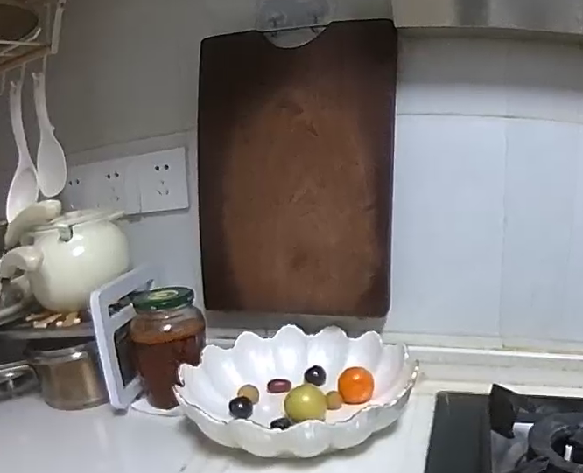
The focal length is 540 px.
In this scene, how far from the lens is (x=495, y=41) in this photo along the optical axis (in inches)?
24.73

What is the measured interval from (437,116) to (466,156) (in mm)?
63

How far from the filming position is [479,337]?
2.274 ft

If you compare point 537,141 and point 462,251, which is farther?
point 462,251

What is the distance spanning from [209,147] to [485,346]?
47.1 cm

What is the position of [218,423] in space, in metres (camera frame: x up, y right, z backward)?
(-0.179, -0.077, -0.509)

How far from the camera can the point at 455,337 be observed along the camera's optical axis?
704mm

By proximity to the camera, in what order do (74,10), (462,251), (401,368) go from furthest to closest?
(74,10)
(462,251)
(401,368)

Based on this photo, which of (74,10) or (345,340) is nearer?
(345,340)

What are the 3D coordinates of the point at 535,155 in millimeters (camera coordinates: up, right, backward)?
(116, 298, -634)

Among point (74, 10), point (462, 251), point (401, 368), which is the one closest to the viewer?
point (401, 368)

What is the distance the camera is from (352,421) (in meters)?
0.491

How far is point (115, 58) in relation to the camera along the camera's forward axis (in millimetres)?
803

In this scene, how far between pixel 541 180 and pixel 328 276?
0.993ft

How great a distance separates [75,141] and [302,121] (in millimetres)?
402

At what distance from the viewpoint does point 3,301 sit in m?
0.738

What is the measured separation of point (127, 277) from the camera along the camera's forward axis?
726 mm

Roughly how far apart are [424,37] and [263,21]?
220 mm

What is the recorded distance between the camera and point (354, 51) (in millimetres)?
662

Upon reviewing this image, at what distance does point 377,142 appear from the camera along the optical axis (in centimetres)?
66.9

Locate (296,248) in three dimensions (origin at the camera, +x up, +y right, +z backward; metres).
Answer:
(-0.016, 0.006, -0.724)

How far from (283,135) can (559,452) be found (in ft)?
1.664

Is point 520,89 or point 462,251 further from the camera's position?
point 462,251
